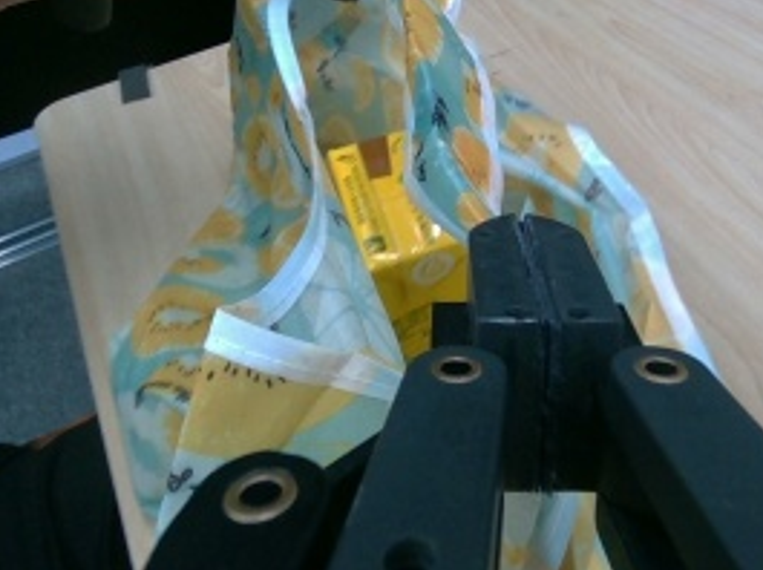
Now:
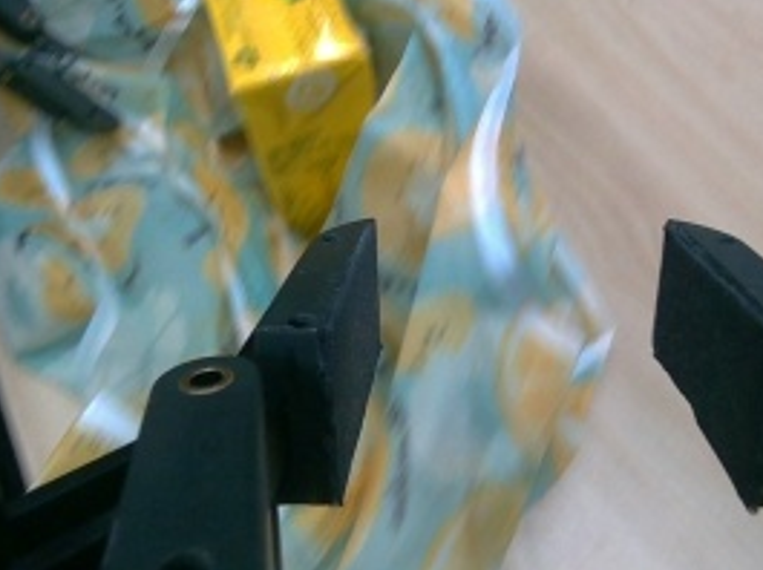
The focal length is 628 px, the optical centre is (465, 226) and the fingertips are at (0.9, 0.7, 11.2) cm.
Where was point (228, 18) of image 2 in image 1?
[359, 202]
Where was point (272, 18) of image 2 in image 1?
[397, 201]
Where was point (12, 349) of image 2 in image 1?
[138, 495]
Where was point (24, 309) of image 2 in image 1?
[149, 456]
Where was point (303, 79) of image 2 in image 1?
[428, 256]
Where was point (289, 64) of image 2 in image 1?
[417, 244]
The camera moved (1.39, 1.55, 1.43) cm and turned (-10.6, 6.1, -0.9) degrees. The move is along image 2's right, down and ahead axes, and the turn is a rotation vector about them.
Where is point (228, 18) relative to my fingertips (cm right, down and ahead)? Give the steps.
Same point in image 1: (359, 202)
Lens distortion: small
With the camera's turn undone = (359, 202) rotated by (10.6, -6.1, 0.9) degrees = (286, 79)
Shift in y = 79 − 18 = 61 px
Pixels from centre = 79 − 226 = -147 px
Depth = (focal length × move down − pixels from centre × move ahead) ÷ shift = (628 × 1.55 − (-147) × 1.43) ÷ 61 = (973.4 − (-210.21)) ÷ 61 = 1183.61 ÷ 61 = 19.4 cm
Right of the camera = (x − centre x) × depth ÷ focal length = (228 − 465) × 19.4 ÷ 628 = -7.3 cm
Down from the camera = (y − centre y) × depth ÷ focal length = (18 − 226) × 19.4 ÷ 628 = -6.4 cm
From the fingertips = (right, down, depth) − fingertips = (-7.3, -6.4, 19.4) − (0.9, 0.7, 11.2) = (-8.2, -7.1, 8.2) cm
Between the fingers? no
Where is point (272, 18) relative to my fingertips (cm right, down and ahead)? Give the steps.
Same point in image 1: (397, 201)
Lens distortion: small
With the camera's turn undone = (397, 201) rotated by (10.6, -6.1, 0.9) degrees = (327, 79)
Shift in y = 79 − 18 = 61 px
Pixels from centre = 79 − 226 = -147 px
Depth = (focal length × move down − pixels from centre × move ahead) ÷ shift = (628 × 1.55 − (-147) × 1.43) ÷ 61 = (973.4 − (-210.21)) ÷ 61 = 1183.61 ÷ 61 = 19.4 cm
Right of the camera = (x − centre x) × depth ÷ focal length = (272 − 465) × 19.4 ÷ 628 = -6.0 cm
Down from the camera = (y − centre y) × depth ÷ focal length = (18 − 226) × 19.4 ÷ 628 = -6.4 cm
From the fingertips = (right, down, depth) − fingertips = (-6.0, -6.4, 19.4) − (0.9, 0.7, 11.2) = (-6.9, -7.1, 8.2) cm
Between the fingers? no
